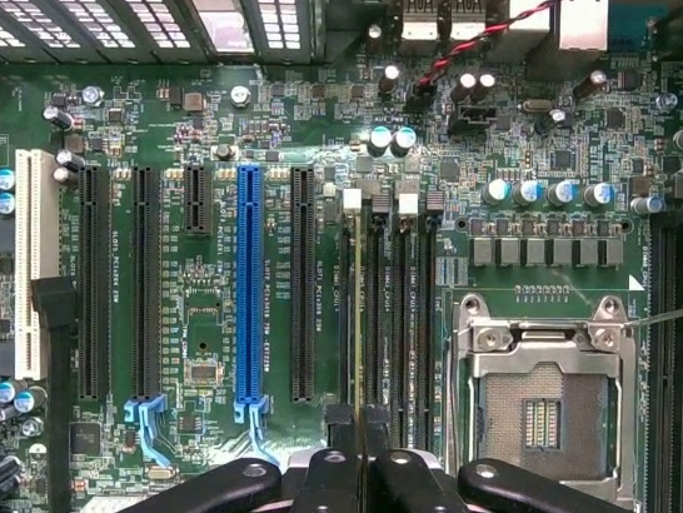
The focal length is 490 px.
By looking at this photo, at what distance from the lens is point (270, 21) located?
0.540 feet

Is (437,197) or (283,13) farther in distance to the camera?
(437,197)

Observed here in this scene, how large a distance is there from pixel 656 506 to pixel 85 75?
0.284 metres

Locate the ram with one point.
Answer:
(358, 314)

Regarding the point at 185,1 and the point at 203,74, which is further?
the point at 203,74

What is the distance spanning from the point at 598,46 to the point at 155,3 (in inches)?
5.79

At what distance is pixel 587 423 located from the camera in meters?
0.195

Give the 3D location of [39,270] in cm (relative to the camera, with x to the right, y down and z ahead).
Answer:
(-11.2, 0.5, 17.8)

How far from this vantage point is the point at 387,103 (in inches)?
7.79

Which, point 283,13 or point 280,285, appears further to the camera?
point 280,285

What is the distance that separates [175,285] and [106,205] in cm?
4.1

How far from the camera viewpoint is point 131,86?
19.4cm

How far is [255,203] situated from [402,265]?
61 millimetres

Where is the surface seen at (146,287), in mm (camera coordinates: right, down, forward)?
(-76, 12, 189)

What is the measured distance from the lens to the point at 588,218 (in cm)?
19.9

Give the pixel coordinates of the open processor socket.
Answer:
[543,408]

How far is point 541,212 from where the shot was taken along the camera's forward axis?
0.651ft

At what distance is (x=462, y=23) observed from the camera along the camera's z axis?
0.183 meters

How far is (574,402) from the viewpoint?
0.195 metres
